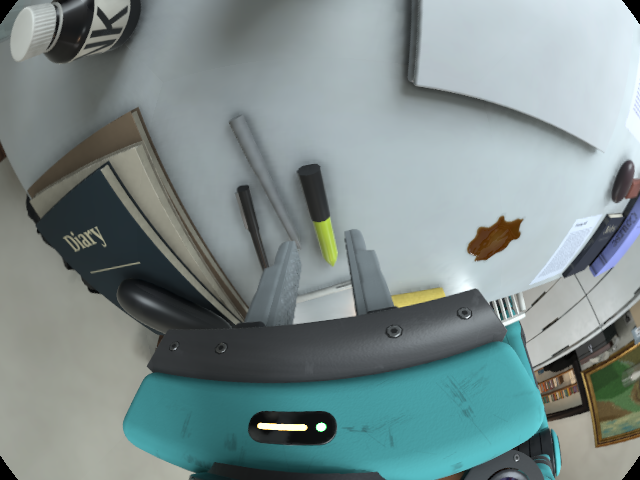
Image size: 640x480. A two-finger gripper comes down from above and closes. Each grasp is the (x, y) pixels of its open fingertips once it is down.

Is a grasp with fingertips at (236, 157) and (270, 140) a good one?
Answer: Yes

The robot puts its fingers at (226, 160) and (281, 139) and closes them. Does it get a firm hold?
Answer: Yes

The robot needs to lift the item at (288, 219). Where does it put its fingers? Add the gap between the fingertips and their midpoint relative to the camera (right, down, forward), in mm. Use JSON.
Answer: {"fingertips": [[264, 204], [292, 197]], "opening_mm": 25, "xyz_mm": [-36, -34, 196]}

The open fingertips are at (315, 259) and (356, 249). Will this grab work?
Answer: No

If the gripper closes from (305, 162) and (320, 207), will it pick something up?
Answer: No

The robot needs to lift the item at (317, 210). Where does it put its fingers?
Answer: [[303, 225], [343, 218]]

